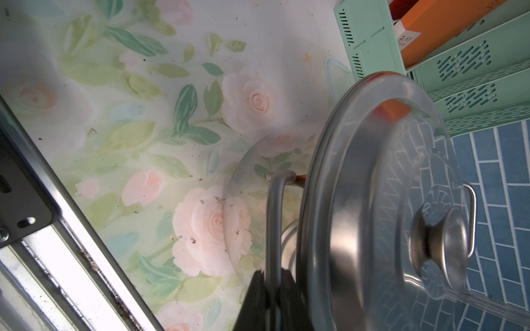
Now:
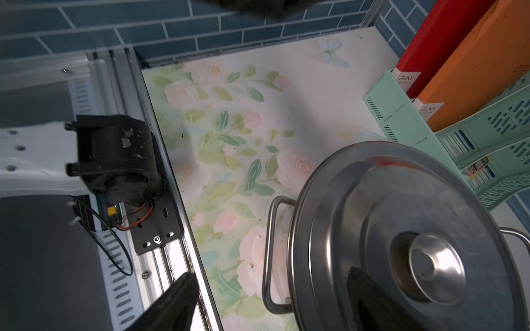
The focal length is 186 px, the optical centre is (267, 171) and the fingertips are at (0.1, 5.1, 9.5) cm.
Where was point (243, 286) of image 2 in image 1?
[182, 267]
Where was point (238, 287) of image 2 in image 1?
[176, 270]
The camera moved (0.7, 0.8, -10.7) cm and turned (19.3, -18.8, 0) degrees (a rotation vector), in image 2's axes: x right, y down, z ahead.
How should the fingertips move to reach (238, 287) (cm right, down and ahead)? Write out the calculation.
Match in image 1: (176, 270)
Lens distortion: small
Without the rotation = (176, 270) rotated by (-19.3, 18.8, 0) degrees = (229, 353)
Disparity in y = 353 − 287 = 66 px
Pixels from centre = 353 − 171 = 182 px
Depth = (focal length × move down − pixels from centre × move ahead) / disparity = (186 × 0.8 − 182 × (-10.7)) / 66 = (148.8 − (-1947.4)) / 66 = 2096.2 / 66 = 31.8 cm
Right of the camera ≈ -4.9 cm
Down from the camera ≈ 18.5 cm
From the fingertips = (right, down, depth) − fingertips = (-4.9, 18.5, 31.8) − (0.1, 5.1, 9.5) = (-5.0, 13.4, 22.3) cm
Between the fingers? no
